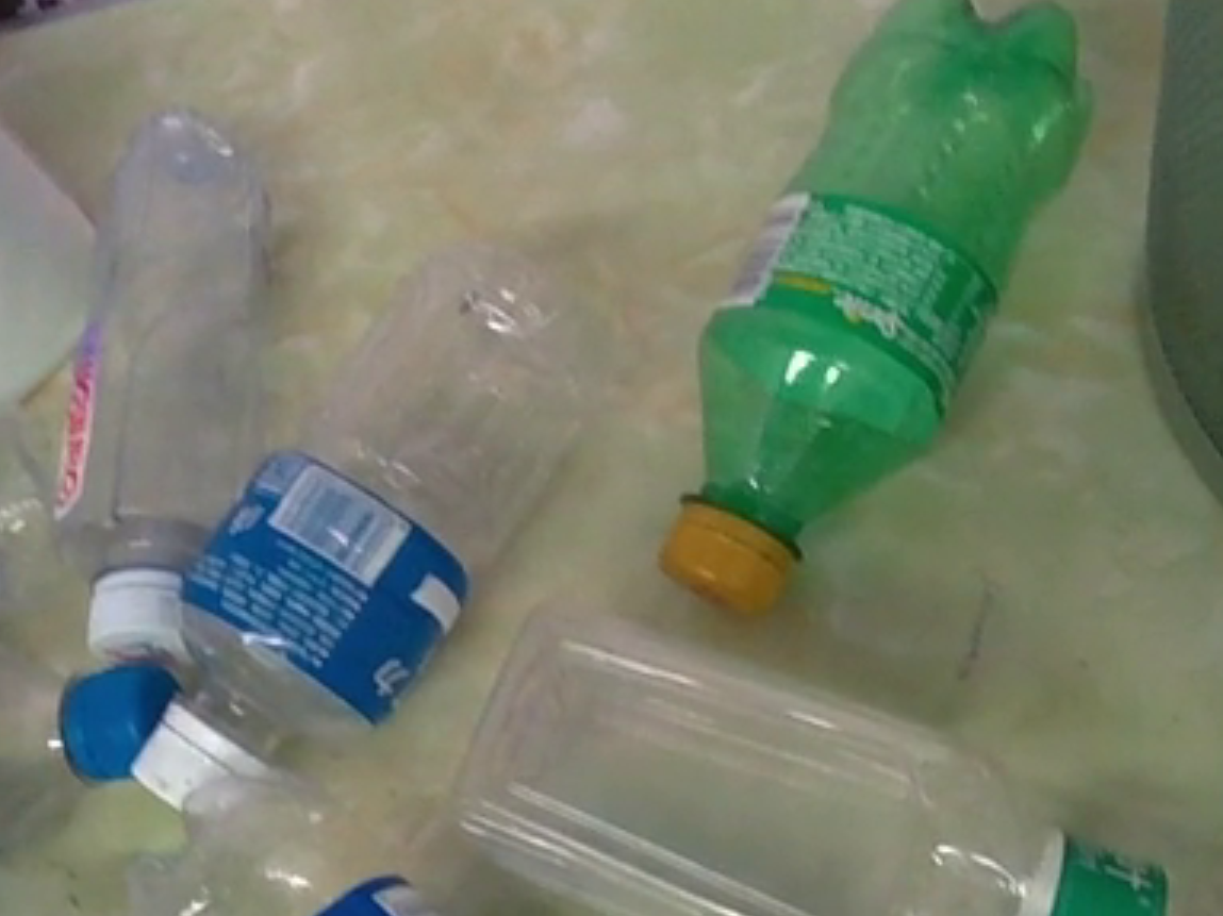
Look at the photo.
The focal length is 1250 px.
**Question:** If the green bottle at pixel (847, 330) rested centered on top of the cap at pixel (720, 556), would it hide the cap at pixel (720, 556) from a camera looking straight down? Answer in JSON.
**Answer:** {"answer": "yes"}

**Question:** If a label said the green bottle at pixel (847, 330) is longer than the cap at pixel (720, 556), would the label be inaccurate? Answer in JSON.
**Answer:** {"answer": "no"}

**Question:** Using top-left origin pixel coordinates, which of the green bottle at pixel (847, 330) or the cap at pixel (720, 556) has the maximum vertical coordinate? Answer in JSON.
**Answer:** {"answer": "the cap"}

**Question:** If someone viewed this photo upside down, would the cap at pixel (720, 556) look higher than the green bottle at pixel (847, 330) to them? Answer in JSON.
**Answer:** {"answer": "yes"}

